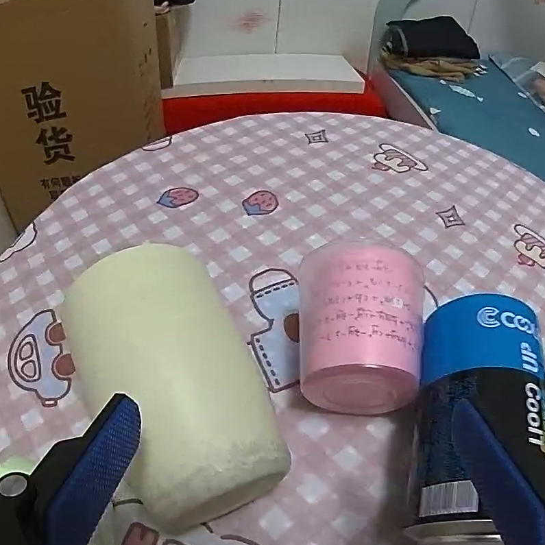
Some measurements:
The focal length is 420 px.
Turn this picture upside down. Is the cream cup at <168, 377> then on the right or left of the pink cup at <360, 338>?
right
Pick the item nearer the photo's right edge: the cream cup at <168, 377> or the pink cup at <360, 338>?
the pink cup
